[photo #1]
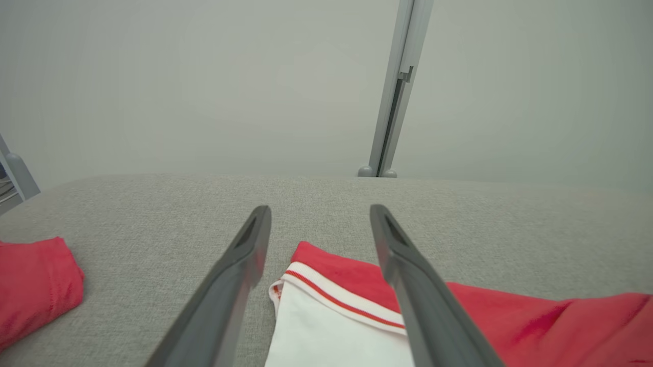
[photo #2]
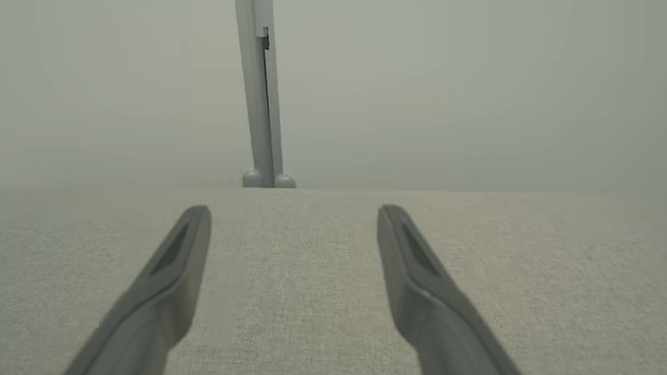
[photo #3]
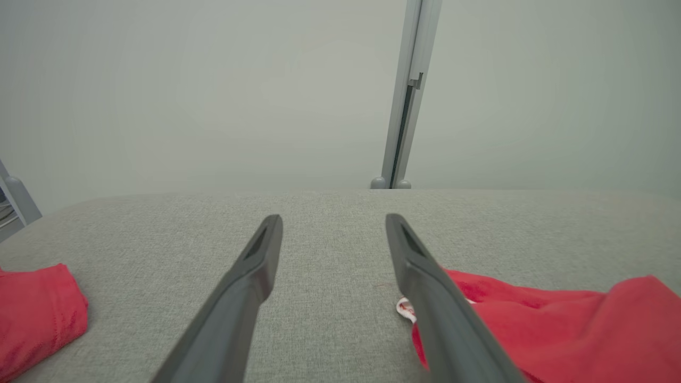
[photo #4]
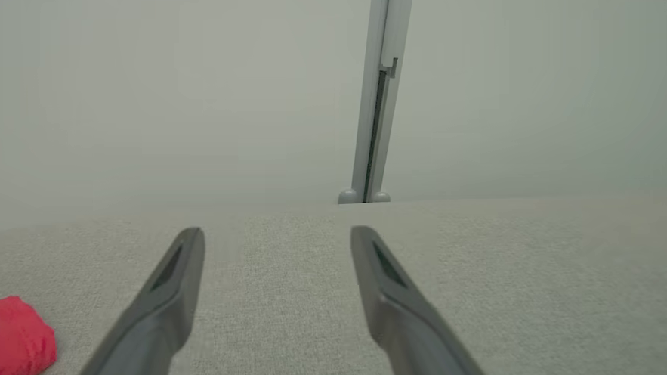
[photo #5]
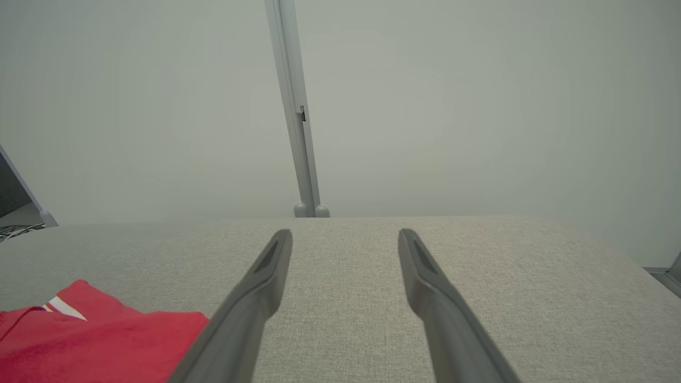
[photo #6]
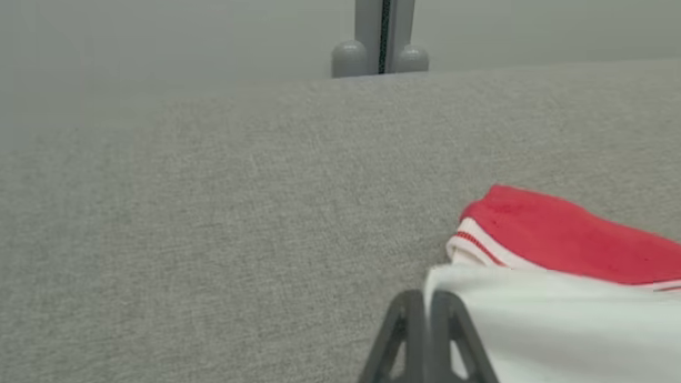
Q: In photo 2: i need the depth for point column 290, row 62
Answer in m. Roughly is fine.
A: 0.68 m
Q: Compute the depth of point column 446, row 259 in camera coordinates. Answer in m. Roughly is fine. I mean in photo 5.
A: 0.31 m
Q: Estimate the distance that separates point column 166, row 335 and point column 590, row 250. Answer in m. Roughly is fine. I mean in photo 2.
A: 0.39 m
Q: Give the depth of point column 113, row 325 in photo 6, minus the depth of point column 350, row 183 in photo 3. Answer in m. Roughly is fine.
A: -0.55 m
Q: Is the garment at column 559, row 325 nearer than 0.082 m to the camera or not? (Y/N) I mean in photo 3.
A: N
